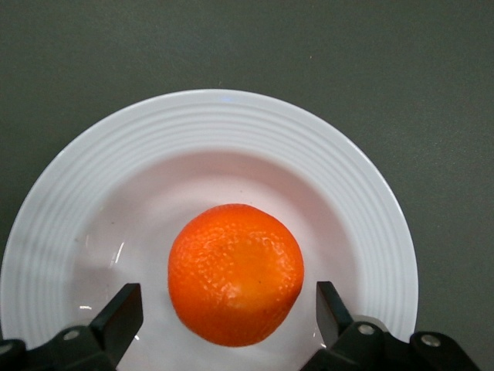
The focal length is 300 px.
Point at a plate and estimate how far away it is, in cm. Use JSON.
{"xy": [100, 219], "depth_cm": 16.4}
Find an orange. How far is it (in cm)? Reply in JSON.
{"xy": [235, 263], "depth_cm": 12.7}
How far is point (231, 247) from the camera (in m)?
0.129
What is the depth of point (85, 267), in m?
0.167
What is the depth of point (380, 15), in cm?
18.8
